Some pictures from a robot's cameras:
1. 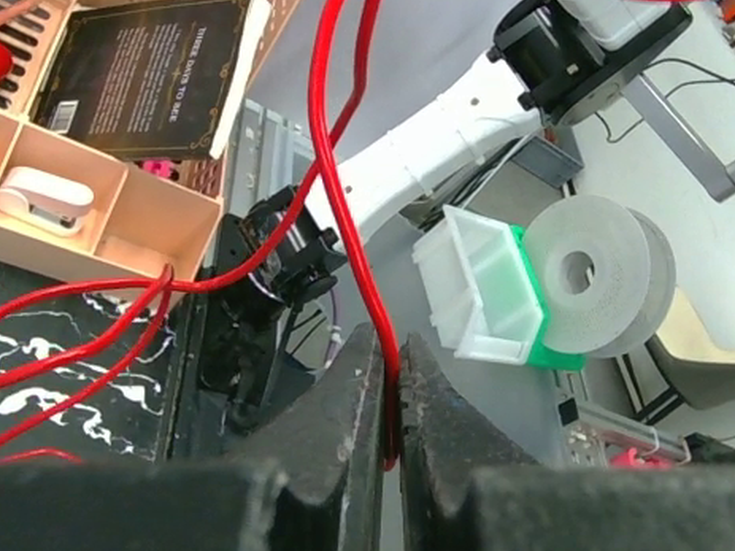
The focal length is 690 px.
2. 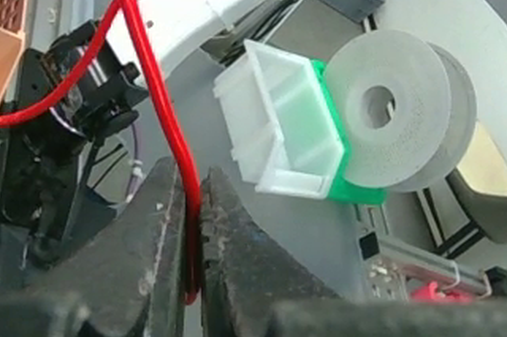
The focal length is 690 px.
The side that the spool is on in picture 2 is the right.
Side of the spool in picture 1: right.
